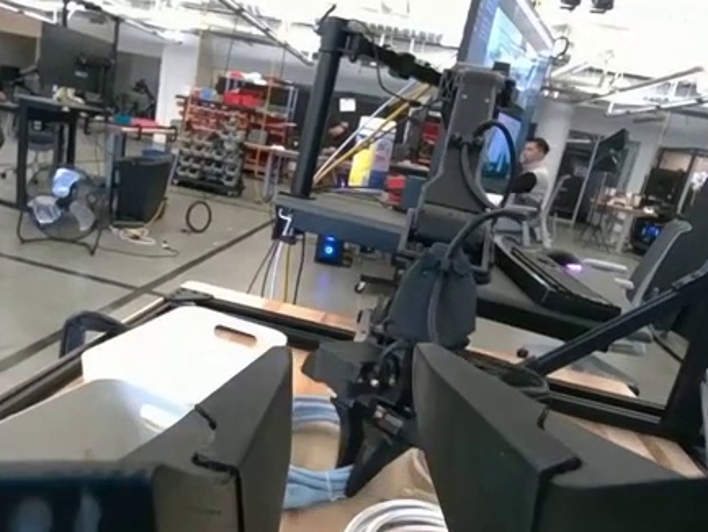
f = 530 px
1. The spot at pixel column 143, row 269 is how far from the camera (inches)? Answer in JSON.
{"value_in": 115.5}
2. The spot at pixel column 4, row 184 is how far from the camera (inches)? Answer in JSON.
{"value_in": 136.9}
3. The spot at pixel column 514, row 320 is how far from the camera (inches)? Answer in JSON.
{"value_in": 36.8}
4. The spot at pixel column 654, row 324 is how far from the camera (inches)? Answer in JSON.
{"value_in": 28.0}
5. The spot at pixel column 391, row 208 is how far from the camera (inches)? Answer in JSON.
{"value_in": 47.2}
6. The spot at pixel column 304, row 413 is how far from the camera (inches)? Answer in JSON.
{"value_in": 21.6}
